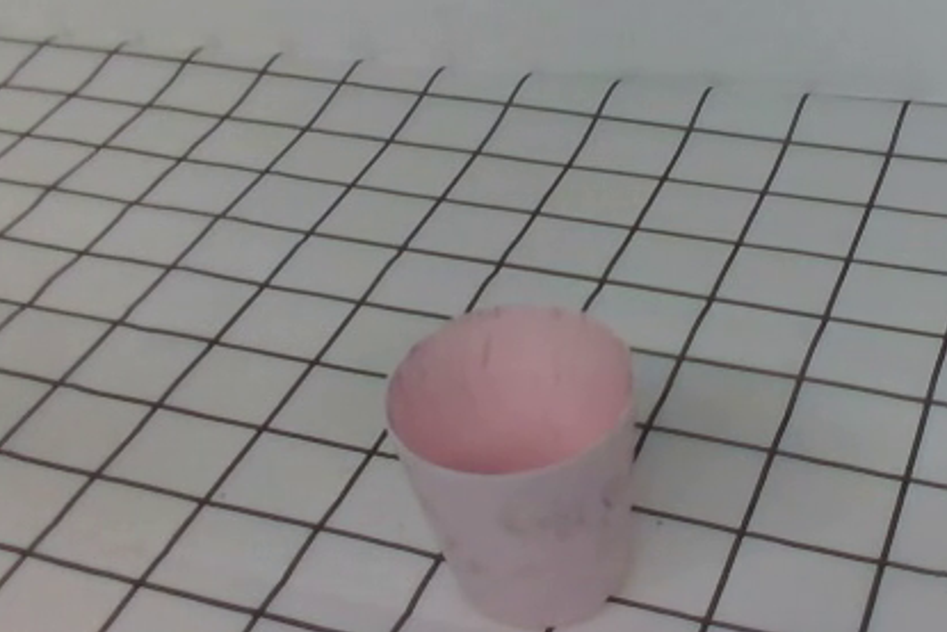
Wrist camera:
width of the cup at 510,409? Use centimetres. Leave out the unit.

6.7

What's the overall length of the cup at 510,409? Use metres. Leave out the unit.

0.106

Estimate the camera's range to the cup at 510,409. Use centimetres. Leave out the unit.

43.4

